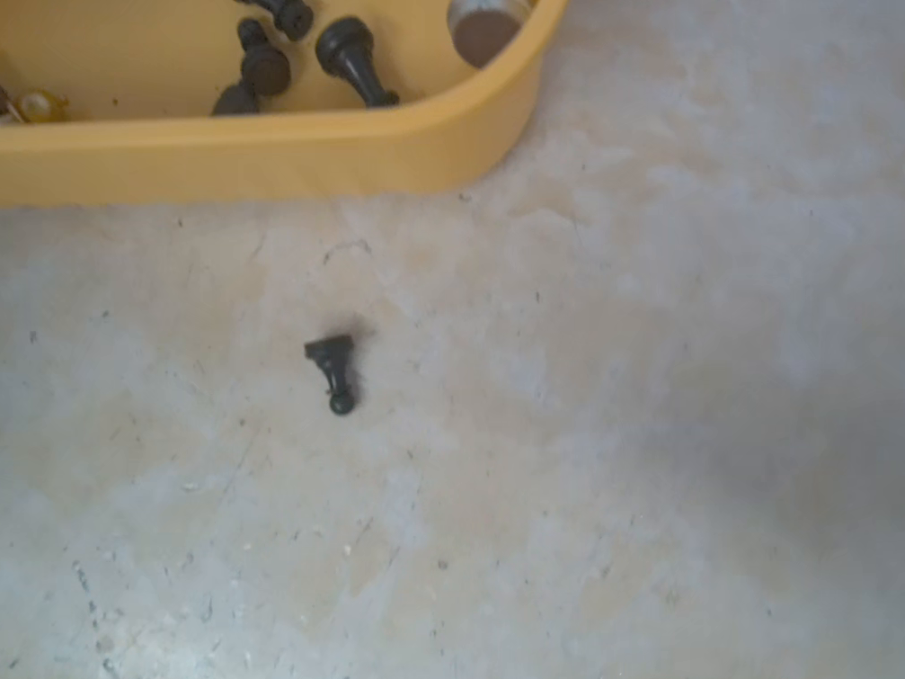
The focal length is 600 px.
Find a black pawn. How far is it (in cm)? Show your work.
Location: (332, 372)
Edge pixels: (328, 337), (331, 410)
Apparent span = sqrt((331 - 328)**2 + (410 - 337)**2) = 73 px
True span ~ 2.2 cm
Distance = focal length * true span / apparent span = 600 * 2.2 / 73 = 18.1 cm
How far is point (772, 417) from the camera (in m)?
0.196
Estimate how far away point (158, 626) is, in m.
0.199
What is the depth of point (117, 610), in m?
0.200
